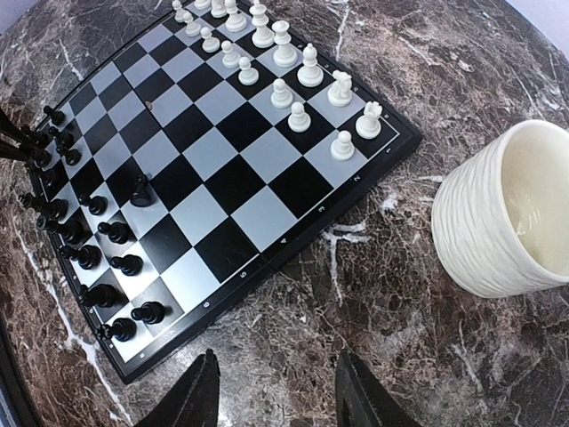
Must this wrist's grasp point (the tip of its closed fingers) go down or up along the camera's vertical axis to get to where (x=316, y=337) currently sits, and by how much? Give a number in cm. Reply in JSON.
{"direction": "down", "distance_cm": 3.0}

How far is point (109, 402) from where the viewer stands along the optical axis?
0.192 m

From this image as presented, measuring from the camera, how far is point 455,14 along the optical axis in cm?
24.4

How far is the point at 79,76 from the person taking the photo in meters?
0.286

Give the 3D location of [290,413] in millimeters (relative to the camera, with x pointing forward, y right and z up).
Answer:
(179, 10, -136)

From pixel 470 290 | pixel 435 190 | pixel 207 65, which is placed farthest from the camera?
pixel 207 65

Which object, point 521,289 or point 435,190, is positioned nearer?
point 521,289

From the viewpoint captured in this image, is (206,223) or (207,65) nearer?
(206,223)

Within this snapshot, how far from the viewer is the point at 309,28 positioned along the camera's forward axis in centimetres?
25.5

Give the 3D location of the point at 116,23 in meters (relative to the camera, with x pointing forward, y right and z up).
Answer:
(0.303, -0.207, 0.246)

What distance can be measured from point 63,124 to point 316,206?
26.0cm

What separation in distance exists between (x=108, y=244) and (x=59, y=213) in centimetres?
6.2

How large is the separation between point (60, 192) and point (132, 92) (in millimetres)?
112

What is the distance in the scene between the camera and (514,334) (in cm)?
16.9

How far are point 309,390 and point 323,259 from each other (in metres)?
0.091

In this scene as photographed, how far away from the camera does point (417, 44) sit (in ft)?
0.781

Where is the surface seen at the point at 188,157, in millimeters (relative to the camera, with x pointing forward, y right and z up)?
(216, -65, 42)

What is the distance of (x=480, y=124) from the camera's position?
211 millimetres

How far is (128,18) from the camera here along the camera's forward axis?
30.2cm

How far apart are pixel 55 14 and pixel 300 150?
20.45 inches

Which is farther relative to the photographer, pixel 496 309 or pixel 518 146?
pixel 496 309

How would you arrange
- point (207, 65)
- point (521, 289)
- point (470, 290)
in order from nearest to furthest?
point (521, 289)
point (470, 290)
point (207, 65)

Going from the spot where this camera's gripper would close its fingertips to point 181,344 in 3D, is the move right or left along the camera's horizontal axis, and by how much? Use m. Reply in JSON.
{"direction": "left", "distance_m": 0.064}

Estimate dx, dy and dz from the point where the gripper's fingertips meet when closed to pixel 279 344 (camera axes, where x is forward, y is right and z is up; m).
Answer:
(0.099, 0.002, -0.036)

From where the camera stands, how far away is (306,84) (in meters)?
0.216

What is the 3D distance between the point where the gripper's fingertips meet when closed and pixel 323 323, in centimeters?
10.5

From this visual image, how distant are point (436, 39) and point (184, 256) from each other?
0.299m
